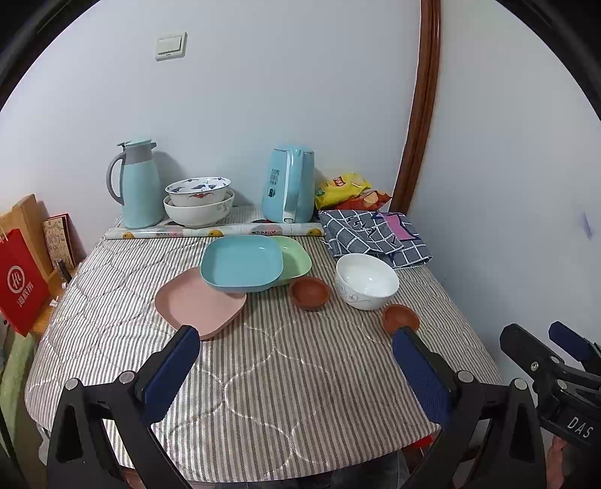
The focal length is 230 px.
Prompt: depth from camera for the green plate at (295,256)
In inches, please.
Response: The green plate at (295,256) sits about 19.7 in away.

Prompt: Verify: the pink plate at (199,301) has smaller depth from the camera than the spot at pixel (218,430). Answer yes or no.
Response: No.

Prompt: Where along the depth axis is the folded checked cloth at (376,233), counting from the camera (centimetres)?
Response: Close to 56.2 cm.

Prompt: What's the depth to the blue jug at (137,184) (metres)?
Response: Roughly 0.467 m from the viewpoint.

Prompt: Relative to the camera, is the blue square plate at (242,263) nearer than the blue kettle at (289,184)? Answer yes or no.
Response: Yes.

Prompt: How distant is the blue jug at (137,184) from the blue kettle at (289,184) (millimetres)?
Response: The distance is about 395 mm.

